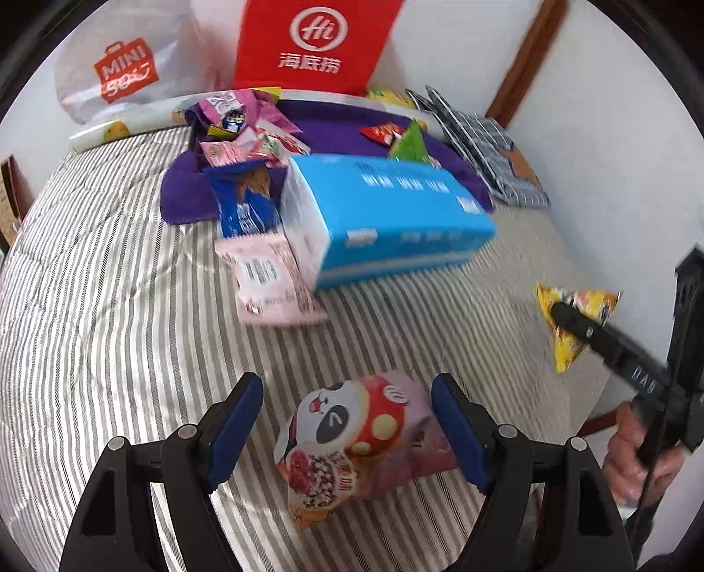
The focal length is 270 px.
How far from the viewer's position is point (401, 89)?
0.471 meters

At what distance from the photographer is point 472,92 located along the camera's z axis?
503 mm

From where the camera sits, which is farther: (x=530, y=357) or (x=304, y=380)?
(x=530, y=357)

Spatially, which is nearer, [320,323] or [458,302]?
[320,323]

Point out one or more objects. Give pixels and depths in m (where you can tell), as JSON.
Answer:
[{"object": "pink panda snack bag", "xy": [352, 445], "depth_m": 0.087}, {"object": "pink packet", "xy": [271, 282], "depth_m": 0.151}, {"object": "blue tissue pack", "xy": [387, 220], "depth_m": 0.149}, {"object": "blue packet", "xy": [244, 207], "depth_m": 0.164}, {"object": "white Miniso bag", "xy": [127, 75]}, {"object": "purple cloth", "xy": [335, 137], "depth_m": 0.309}]

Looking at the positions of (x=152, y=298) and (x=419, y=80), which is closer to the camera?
(x=152, y=298)

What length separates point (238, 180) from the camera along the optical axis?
0.156m

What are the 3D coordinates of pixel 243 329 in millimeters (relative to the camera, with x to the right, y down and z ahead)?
(-61, 14, 149)

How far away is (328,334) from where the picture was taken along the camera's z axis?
0.163 m

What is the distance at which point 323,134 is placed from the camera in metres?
0.305

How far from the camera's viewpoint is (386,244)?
158 millimetres

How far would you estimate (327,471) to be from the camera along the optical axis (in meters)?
0.085

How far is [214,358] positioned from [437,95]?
0.556 m

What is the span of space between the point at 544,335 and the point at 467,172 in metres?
0.222

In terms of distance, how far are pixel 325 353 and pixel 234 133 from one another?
0.806 feet

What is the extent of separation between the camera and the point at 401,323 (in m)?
0.183

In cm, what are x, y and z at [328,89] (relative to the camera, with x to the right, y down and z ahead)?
(-3.2, -35.6, 33.8)

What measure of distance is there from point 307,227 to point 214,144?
13.5cm
